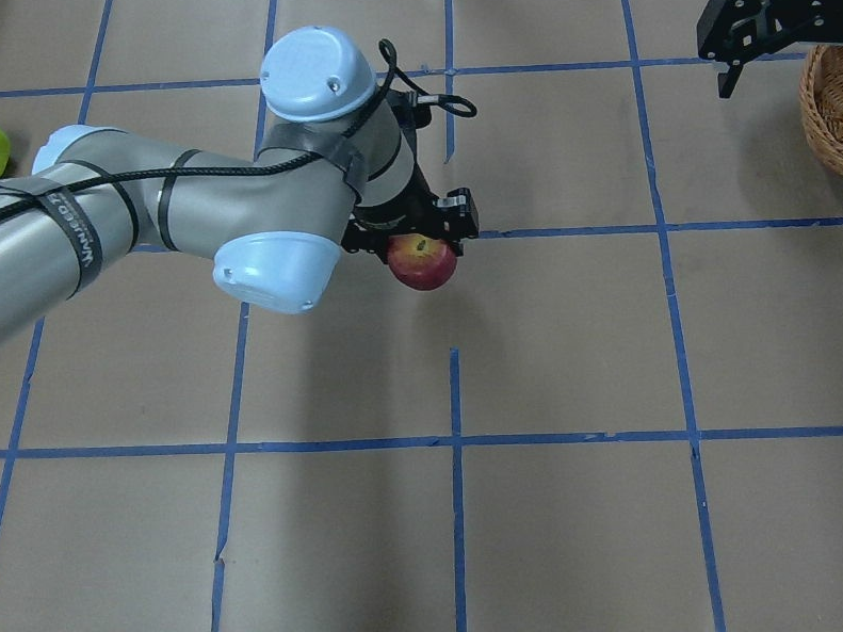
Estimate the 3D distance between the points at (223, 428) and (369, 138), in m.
0.422
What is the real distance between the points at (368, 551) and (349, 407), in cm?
14.6
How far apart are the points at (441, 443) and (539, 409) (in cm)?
11.0
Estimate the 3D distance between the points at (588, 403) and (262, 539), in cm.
36.6
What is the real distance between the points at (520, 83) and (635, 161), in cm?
18.1
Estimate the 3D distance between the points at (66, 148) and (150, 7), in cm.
61.8
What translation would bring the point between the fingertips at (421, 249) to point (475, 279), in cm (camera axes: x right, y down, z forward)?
6.2, 3.5, 6.1
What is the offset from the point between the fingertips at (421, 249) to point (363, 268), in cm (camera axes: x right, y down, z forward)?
-6.9, 2.1, 7.1
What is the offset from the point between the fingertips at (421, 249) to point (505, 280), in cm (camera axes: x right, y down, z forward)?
9.6, 3.6, 5.9
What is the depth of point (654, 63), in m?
0.969
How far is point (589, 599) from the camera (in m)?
0.716
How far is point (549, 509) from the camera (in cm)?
74.9
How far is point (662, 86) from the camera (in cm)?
95.1
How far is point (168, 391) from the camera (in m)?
0.827
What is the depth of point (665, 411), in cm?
78.8
